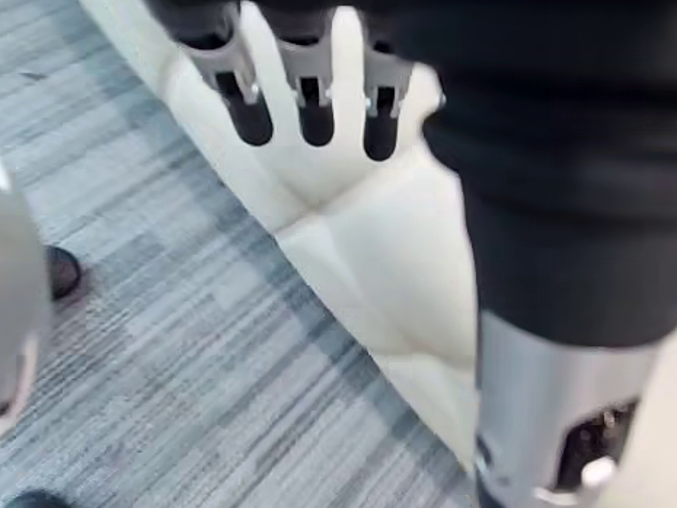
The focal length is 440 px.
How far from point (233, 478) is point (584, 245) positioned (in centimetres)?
62.6

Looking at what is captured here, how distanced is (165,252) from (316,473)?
36.4cm

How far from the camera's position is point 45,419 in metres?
0.534

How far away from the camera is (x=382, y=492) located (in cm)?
63.6

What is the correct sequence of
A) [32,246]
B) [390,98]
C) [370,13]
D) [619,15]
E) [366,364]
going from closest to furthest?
[619,15] → [370,13] → [390,98] → [32,246] → [366,364]

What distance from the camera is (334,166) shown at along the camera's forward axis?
320mm

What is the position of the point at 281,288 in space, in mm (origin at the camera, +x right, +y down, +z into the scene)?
(-81, 51, 645)

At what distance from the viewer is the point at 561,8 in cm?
4.3

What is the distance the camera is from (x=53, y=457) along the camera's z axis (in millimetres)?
529

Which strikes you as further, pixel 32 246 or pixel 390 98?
pixel 32 246

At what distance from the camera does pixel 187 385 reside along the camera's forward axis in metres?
0.586

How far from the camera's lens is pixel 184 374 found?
0.587 m

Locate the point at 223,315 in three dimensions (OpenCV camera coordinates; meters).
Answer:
(-0.155, 0.083, 0.614)

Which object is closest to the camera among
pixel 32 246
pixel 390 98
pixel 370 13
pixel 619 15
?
pixel 619 15

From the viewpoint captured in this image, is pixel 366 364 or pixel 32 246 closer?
pixel 32 246

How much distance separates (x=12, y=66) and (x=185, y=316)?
1.279ft

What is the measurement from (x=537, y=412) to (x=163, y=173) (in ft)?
2.073

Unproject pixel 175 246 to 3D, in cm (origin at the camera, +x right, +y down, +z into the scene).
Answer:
(-21.7, -0.9, 61.3)

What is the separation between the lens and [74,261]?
568mm

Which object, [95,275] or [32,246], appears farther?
[95,275]

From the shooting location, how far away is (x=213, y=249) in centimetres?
62.6

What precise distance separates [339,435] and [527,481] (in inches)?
23.29

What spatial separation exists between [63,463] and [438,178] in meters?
0.531
